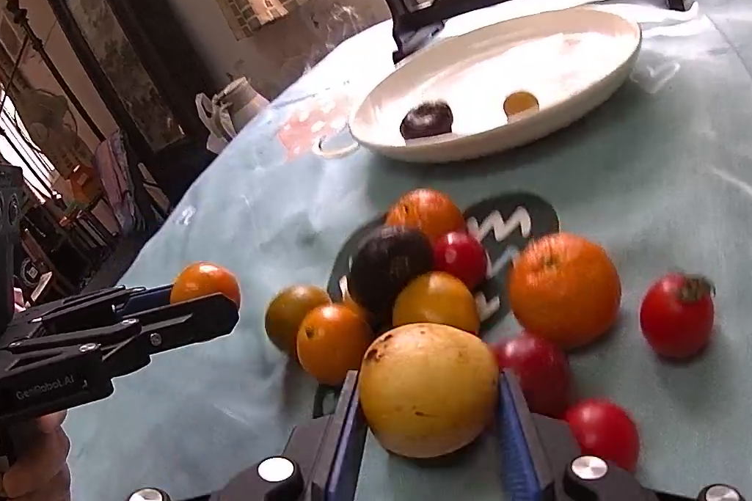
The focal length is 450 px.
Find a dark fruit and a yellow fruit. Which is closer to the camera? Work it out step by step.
Dark fruit: pixel (393, 256), depth ≈ 19.4 cm
Yellow fruit: pixel (425, 378), depth ≈ 10.3 cm
Comparison: 10.3 < 19.4
Answer: yellow fruit
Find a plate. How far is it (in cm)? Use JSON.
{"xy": [572, 57], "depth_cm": 35.4}
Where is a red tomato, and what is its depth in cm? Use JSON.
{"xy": [679, 305], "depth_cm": 14.1}
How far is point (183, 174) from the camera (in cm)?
167.8
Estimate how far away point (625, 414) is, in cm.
13.0
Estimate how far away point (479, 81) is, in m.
0.39
